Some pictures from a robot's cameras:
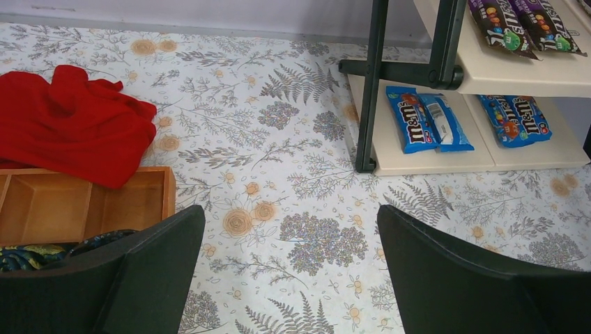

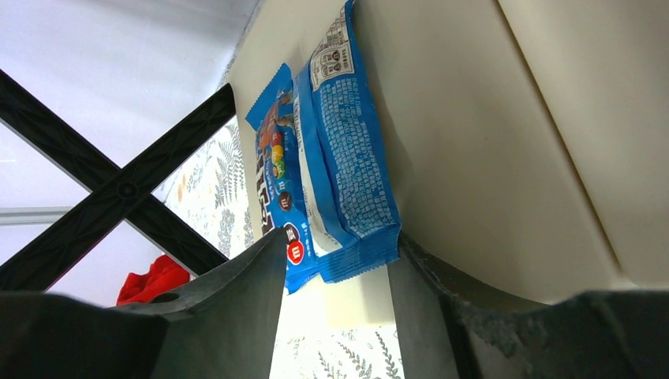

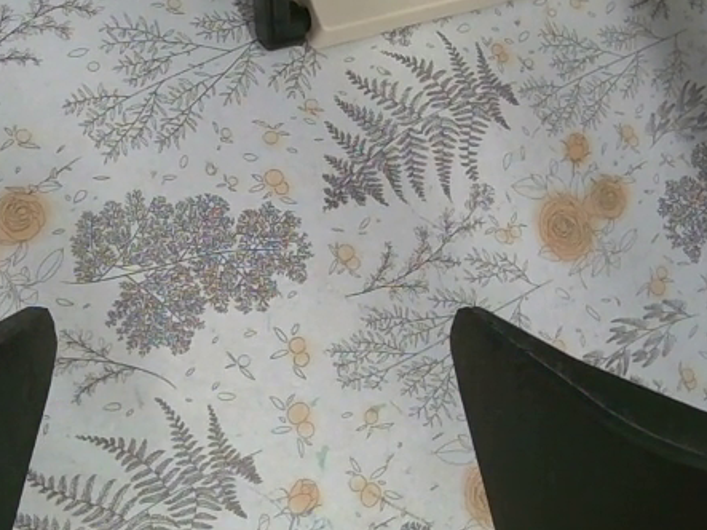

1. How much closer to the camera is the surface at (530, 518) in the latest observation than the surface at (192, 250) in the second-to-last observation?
15.2 centimetres
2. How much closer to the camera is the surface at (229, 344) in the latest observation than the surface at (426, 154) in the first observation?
13.5 centimetres
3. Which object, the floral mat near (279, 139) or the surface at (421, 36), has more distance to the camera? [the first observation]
the surface at (421, 36)
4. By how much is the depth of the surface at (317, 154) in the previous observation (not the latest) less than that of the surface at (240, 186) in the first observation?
28.6 centimetres
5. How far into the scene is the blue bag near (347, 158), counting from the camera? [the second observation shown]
about 14.5 centimetres
